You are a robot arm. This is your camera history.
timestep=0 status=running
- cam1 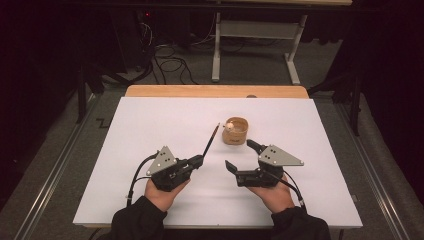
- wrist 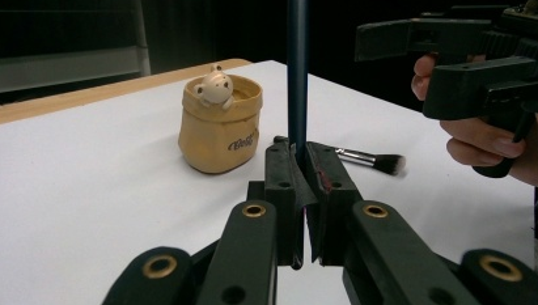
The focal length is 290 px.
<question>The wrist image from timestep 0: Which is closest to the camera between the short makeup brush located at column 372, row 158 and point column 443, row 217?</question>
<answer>Point column 443, row 217</answer>
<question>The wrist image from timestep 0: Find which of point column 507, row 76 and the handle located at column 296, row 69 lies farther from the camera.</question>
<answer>Point column 507, row 76</answer>
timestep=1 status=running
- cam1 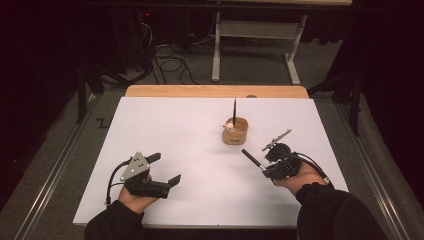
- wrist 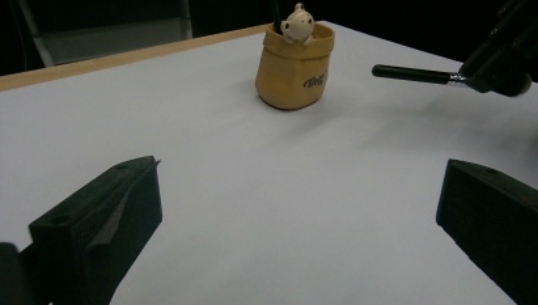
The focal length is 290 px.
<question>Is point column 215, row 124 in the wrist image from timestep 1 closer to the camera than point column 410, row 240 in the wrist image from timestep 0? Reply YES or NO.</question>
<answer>NO</answer>
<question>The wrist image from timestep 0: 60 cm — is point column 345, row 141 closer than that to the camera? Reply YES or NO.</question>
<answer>YES</answer>
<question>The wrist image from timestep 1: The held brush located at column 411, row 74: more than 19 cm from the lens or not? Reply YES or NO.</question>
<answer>YES</answer>
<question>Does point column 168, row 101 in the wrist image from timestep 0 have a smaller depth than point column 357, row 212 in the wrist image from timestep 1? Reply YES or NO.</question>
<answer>NO</answer>
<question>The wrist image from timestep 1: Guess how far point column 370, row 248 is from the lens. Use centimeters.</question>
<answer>18.8 cm</answer>
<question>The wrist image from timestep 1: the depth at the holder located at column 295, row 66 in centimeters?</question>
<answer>28.8 cm</answer>
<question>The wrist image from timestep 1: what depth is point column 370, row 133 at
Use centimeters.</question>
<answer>29.8 cm</answer>
